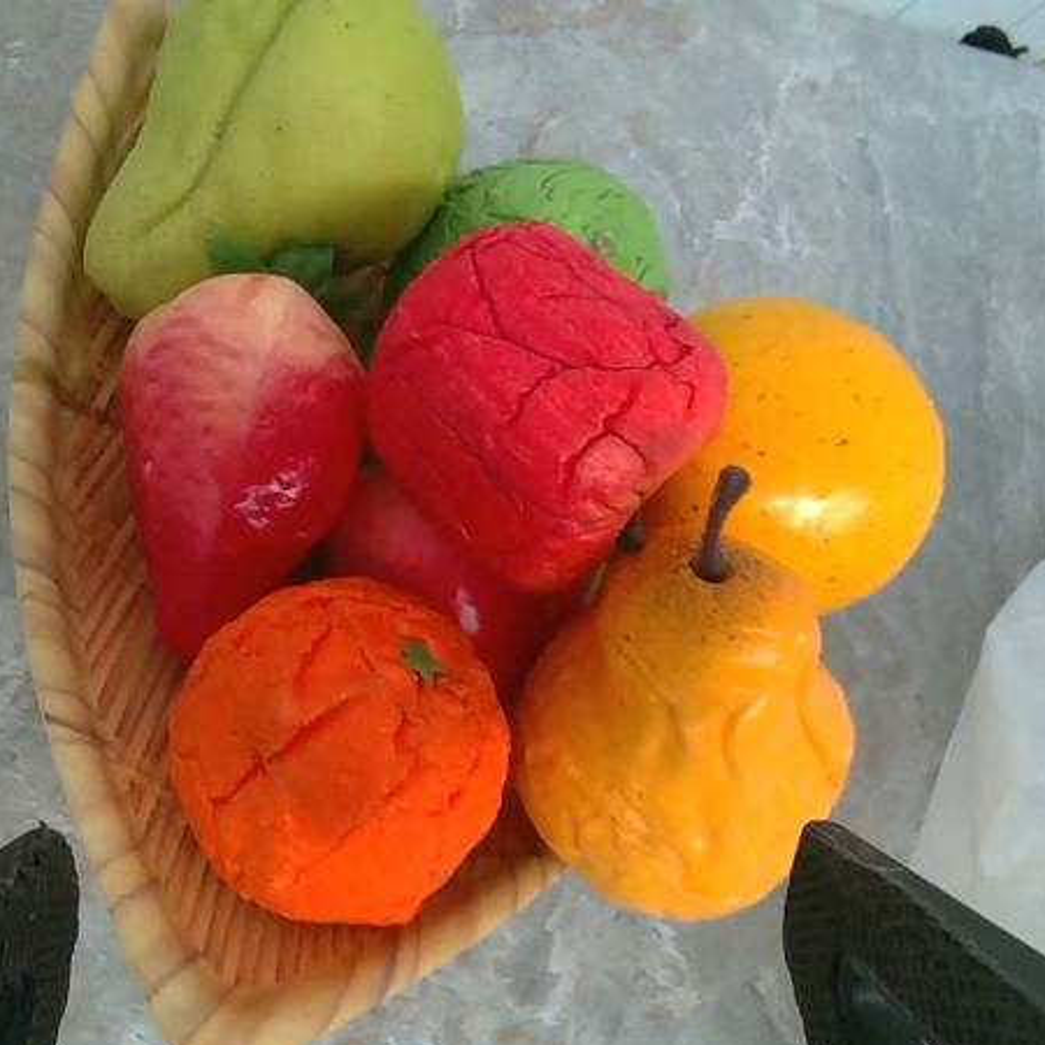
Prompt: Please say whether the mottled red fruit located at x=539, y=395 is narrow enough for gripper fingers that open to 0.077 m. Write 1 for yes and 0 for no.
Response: 1

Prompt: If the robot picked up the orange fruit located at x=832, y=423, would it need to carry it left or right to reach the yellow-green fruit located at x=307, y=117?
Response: left

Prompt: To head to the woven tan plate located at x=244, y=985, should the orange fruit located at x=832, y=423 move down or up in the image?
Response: down

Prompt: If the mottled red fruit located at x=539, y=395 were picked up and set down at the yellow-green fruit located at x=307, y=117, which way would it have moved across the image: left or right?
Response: left

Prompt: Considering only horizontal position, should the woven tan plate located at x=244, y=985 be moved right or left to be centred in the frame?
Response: right

